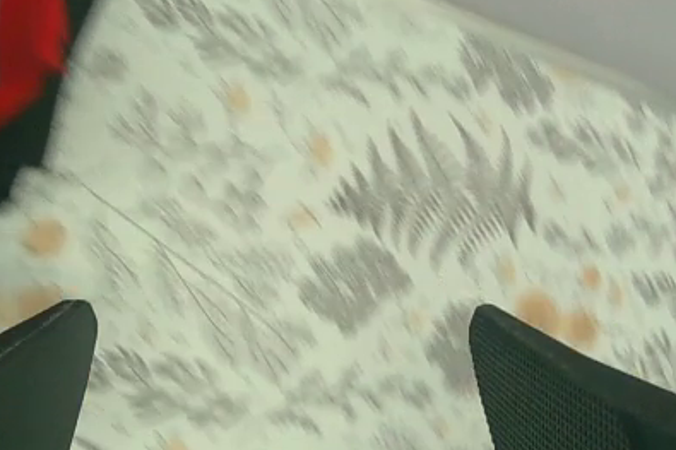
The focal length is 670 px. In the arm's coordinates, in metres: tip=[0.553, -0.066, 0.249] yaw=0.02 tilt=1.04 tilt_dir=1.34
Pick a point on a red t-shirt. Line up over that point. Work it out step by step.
Red t-shirt: at (31, 9)
Going straight down, the gripper lands at: (118, 315)
Offset right in the picture ≈ -0.051 m
Offset up in the picture ≈ 0.139 m
Picture right, in the arm's axes = (cos(yaw), sin(yaw)) = (cos(0.02), sin(0.02)) = (1.000, 0.020)
Picture up, in the arm's axes = (-sin(yaw), cos(yaw)) = (-0.020, 1.000)
Move = offset right × picture right + offset up × picture up = -0.051 × (1.000, 0.020) + 0.139 × (-0.020, 1.000) = (-0.054, 0.138) m
New position = tip + move = (0.553, -0.066) + (-0.054, 0.138) = (0.499, 0.072) m
Distance to move = √((-0.054)² + 0.138²) = 0.148 m
Lined up already (within 0.02 m)? 0.148 ≥ 0.02, so no
